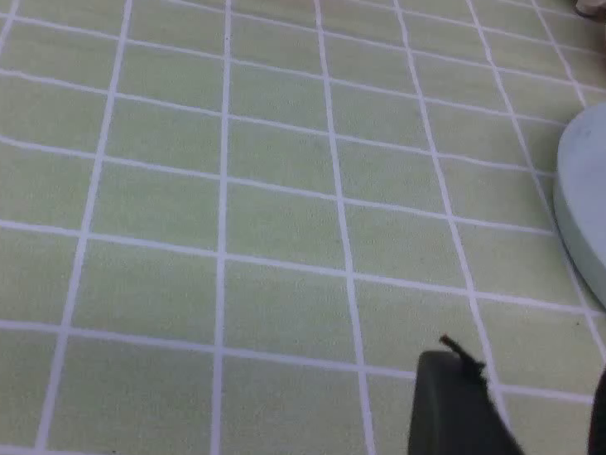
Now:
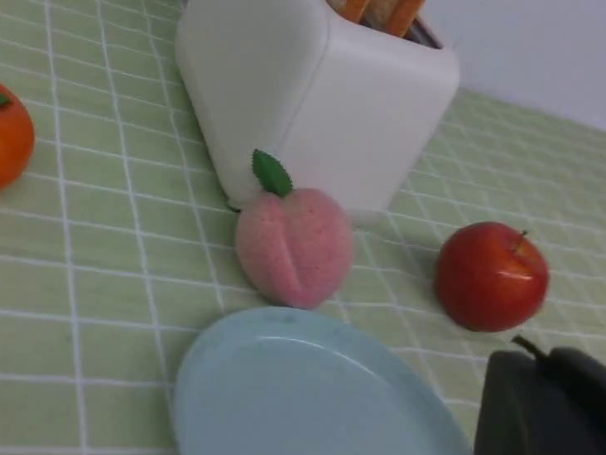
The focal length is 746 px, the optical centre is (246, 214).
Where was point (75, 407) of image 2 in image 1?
[434, 178]
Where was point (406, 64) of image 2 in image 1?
out of view
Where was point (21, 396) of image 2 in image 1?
[376, 159]
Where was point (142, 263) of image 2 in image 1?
[487, 56]
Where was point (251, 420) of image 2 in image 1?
out of view
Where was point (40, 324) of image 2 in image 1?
[385, 98]
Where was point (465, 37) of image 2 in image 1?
out of view
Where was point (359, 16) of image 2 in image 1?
out of view
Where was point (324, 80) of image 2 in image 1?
out of view
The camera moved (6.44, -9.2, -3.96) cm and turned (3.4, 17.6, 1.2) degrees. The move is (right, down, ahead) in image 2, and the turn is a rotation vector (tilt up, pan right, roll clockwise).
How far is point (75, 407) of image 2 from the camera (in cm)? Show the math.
Same point in image 1: (434, 178)
Lens distortion: small
With the camera's turn undone = (434, 178) rotated by (-3.4, -17.6, -1.2) degrees = (201, 222)
Parallax in y = 222 - 407 = -185 px
Pixels from centre = 222 - 214 = 8 px
Depth = (focal length * move down - pixels from centre * move ahead) / parallax = (746 * (-9.2) - 8 * (-3.96)) / (-185) = (-6863.2 - (-31.68)) / (-185) = -6831.52 / (-185) = 36.9 cm
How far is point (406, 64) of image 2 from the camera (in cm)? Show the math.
Same point in image 1: out of view, so can't triangulate
Depth ≈ 46.6 cm
